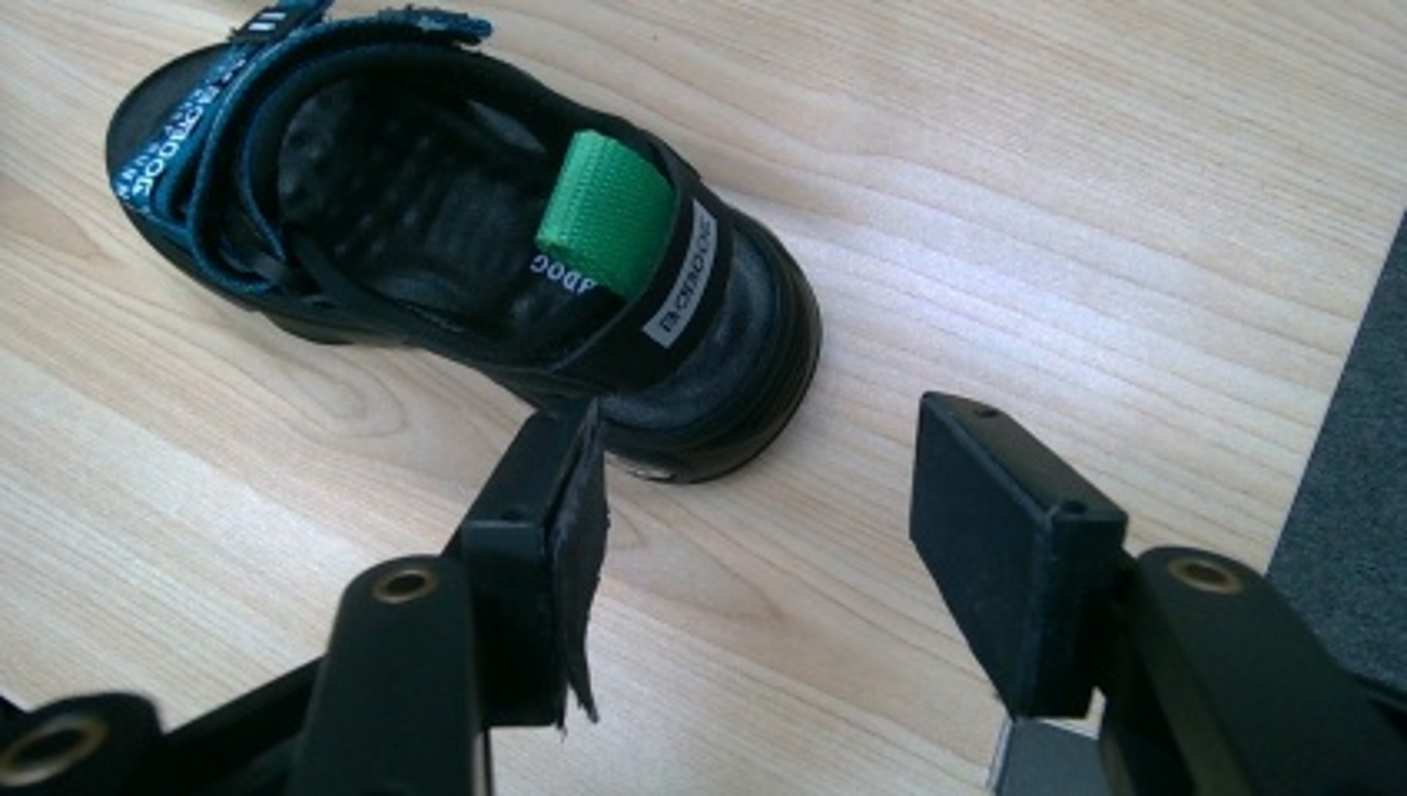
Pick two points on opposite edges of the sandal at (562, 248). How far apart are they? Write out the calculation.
Physical span ≈ 18.4 cm
Edge pixels: (146, 79), (816, 352)
Apparent span = √((816 − 146)² + (352 − 79)²) = 723 px
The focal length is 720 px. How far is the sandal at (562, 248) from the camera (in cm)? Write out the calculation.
Distance from the camera = focal length × physical span / apparent span = 720 × 18.4 / 723 = 18.3 cm
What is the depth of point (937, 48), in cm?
20.6
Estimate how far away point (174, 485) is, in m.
0.206
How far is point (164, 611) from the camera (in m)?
0.199
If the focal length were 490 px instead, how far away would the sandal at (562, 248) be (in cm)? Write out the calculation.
Distance from the camera = focal length × physical span / apparent span = 490 × 18.4 / 723 = 12.5 cm
